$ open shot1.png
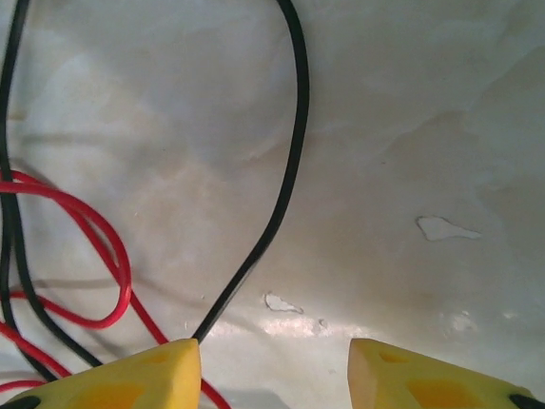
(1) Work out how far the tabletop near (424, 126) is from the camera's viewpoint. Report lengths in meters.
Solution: 0.098 m.
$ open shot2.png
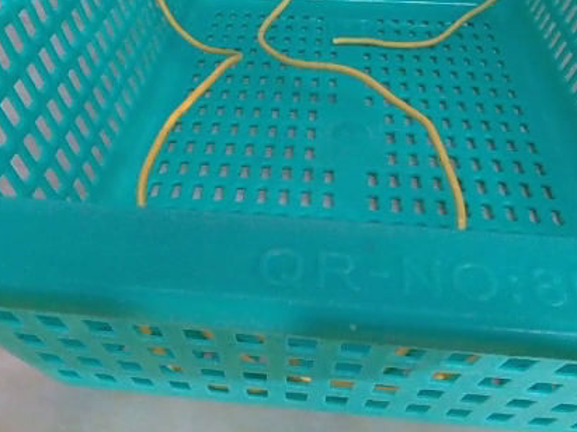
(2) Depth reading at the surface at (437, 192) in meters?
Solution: 0.231 m.
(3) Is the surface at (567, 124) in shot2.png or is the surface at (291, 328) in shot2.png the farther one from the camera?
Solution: The surface at (567, 124) in shot2.png.
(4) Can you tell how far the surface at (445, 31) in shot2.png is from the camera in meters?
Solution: 0.333 m.
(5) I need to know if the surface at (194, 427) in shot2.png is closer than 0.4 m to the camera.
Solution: Yes.
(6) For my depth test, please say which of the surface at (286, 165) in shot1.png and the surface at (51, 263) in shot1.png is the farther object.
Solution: The surface at (51, 263) in shot1.png.
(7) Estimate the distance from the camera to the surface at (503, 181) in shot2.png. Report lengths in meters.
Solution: 0.240 m.
